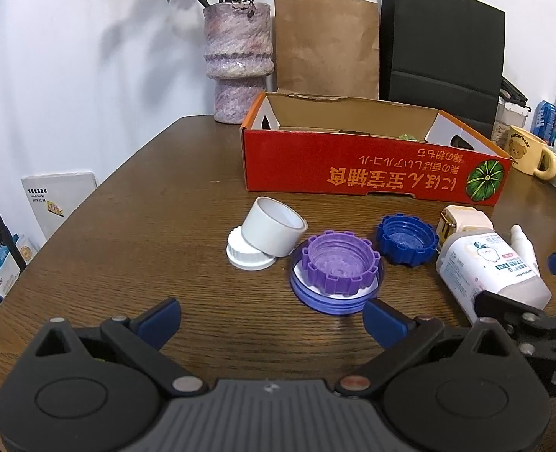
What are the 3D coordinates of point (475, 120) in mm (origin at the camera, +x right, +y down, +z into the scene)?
(402, -216, 450)

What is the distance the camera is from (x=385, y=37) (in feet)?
1.421

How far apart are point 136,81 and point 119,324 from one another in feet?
2.266

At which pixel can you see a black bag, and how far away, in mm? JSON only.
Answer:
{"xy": [440, 47], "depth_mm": 389}

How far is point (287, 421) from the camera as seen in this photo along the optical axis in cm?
4.7

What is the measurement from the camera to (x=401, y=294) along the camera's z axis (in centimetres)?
19.1

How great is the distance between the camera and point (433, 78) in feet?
1.394

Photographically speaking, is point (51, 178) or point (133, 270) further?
point (51, 178)

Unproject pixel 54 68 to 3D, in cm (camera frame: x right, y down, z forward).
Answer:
(-63.3, -45.5, 53.2)

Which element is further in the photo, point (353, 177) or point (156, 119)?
point (156, 119)

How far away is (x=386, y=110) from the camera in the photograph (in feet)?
1.465

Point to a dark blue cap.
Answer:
[407,244]

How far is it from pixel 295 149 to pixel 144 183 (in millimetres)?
194

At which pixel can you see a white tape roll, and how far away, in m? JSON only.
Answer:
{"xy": [272, 232], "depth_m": 0.199}

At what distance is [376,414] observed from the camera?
47mm

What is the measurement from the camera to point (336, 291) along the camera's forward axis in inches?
7.00

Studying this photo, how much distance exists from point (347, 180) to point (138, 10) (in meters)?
0.630

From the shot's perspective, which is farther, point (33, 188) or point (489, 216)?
point (33, 188)

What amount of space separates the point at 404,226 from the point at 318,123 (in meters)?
0.301

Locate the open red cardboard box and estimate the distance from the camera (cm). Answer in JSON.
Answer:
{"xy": [369, 174], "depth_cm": 28.5}

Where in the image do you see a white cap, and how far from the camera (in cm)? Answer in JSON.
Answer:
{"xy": [247, 254], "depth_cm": 20.5}

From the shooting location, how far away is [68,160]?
711mm

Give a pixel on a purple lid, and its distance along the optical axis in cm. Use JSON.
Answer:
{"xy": [336, 263], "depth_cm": 19.0}
